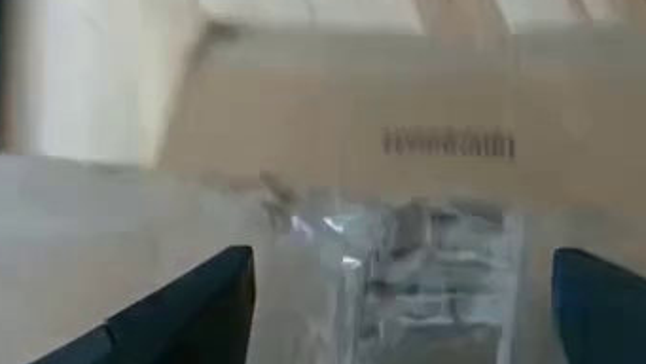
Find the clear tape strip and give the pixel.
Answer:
(419, 268)

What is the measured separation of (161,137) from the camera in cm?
35.9

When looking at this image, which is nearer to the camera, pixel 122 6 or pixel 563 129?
pixel 563 129

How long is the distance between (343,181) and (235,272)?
0.22m

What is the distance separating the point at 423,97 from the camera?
32.2 cm

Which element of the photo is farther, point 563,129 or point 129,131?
point 129,131

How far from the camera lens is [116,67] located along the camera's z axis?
39.6cm

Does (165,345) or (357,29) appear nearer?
(165,345)

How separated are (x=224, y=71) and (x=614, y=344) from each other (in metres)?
0.31

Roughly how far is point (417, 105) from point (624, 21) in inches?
4.65

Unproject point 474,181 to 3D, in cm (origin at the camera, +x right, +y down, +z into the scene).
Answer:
(7.4, -0.1, 29.4)

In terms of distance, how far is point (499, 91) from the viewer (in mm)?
309

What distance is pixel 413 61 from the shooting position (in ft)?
1.09

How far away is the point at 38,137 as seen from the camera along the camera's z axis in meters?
0.39

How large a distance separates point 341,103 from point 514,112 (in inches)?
3.60

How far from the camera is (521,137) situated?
29.4cm

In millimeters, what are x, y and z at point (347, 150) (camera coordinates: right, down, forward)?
(13, -16, 320)

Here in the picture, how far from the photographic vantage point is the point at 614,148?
279 millimetres
